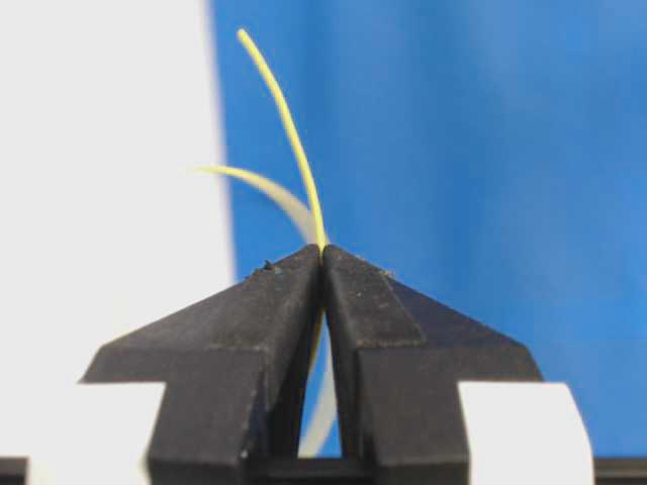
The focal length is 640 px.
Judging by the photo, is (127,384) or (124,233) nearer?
(127,384)

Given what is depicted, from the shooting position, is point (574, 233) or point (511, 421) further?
point (574, 233)

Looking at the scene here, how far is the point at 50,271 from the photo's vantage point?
26.1 centimetres

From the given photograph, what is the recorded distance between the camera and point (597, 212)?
11.08 inches

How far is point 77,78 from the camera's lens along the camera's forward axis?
265 millimetres

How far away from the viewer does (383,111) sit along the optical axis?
0.278 meters

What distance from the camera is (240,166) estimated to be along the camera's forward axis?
0.272 meters

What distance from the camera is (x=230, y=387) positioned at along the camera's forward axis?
69mm

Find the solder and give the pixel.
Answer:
(288, 122)

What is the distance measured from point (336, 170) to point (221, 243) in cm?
5.8

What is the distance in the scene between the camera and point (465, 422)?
0.216 ft

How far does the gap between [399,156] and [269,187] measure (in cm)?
5.8

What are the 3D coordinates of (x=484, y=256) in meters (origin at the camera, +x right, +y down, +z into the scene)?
(0.075, 0.008, 0.279)

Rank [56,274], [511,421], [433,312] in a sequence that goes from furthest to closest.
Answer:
[56,274], [433,312], [511,421]

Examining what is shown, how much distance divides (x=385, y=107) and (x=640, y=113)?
4.48 inches

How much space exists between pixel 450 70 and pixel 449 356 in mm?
227

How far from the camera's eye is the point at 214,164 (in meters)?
0.271

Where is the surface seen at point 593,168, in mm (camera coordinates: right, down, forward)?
(124, -31, 282)
